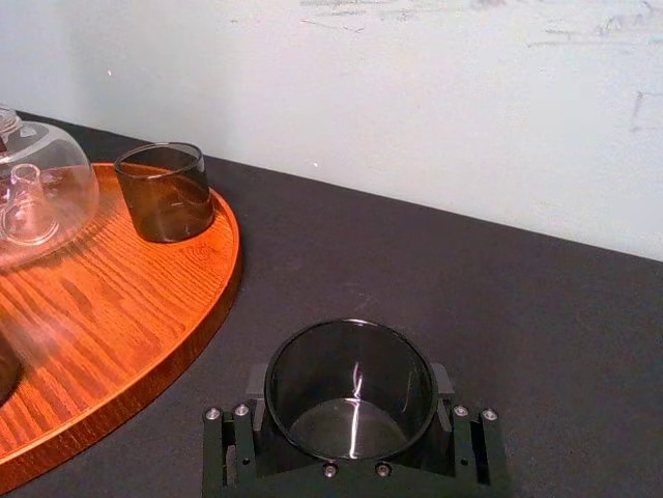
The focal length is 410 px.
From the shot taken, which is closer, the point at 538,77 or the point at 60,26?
the point at 538,77

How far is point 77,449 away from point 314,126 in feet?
1.069

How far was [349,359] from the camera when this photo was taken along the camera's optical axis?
0.623ft

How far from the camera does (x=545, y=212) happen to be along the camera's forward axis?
1.125ft

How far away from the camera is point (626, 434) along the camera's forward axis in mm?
200

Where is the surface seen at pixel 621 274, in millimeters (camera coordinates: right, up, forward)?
(214, -14, 301)

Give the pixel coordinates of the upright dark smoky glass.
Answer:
[351, 385]

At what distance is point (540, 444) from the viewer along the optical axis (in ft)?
0.645

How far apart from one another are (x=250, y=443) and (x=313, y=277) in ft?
0.545

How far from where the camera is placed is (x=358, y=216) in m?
0.373

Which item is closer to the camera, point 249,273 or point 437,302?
point 437,302

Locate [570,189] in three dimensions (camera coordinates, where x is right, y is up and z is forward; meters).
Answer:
(0.190, 0.053, 0.325)

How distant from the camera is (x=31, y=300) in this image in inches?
10.93

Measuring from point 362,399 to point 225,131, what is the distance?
368 millimetres

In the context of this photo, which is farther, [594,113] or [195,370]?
[594,113]

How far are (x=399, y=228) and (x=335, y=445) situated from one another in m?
0.212

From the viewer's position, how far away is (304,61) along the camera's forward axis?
1.238 ft

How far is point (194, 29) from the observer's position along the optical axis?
0.416 metres
